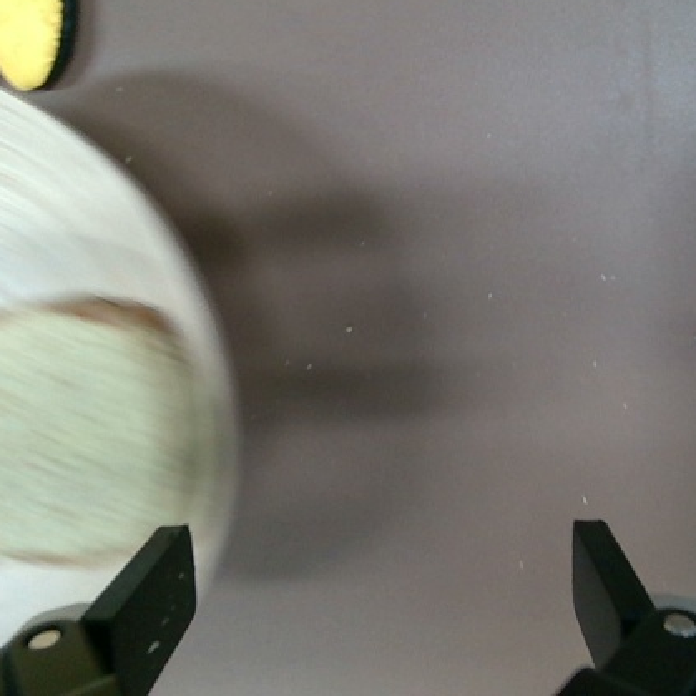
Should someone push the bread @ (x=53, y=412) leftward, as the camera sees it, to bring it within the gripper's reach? No.
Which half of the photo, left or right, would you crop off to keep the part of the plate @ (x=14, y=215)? Right.
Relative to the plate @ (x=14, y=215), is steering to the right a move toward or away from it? Away from.
